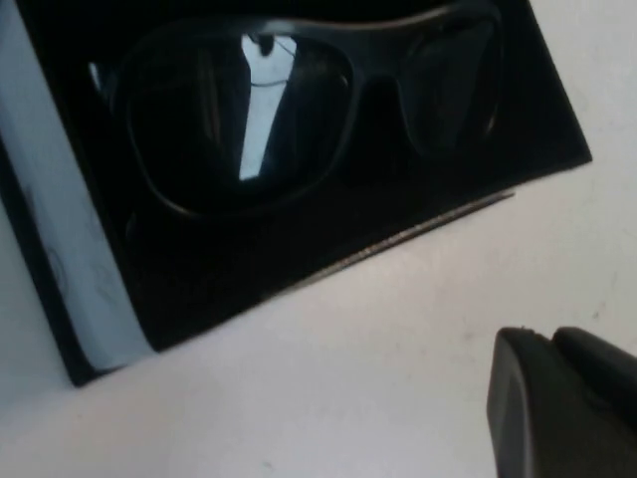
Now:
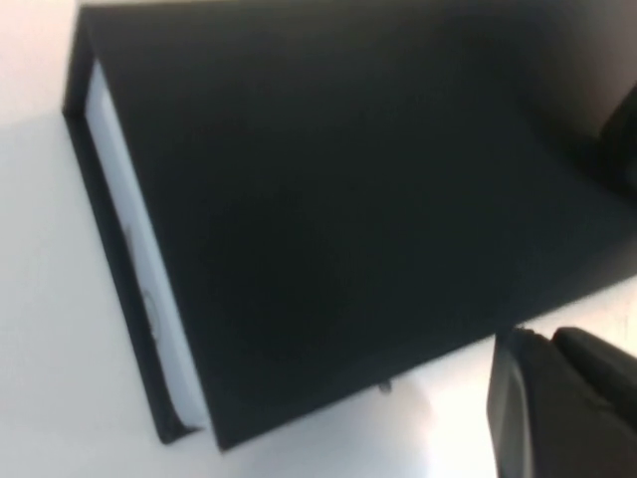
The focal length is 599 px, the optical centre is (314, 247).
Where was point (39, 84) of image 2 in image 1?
out of view
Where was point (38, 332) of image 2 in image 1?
out of view
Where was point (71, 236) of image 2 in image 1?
out of view
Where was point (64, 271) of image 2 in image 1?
out of view
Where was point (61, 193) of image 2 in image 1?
out of view
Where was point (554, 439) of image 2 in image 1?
on the gripper
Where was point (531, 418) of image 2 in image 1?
on the gripper
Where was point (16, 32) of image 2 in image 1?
out of view
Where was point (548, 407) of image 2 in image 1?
on the gripper
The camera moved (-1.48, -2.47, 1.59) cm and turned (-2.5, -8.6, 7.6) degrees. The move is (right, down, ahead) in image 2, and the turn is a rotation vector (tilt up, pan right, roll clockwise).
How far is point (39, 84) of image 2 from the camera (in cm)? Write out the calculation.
In image 1: out of view, so can't triangulate
Depth by eye ≈ 12.5 cm
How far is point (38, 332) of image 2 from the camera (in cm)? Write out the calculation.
In image 1: out of view, so can't triangulate
Depth by eye ≈ 11.3 cm
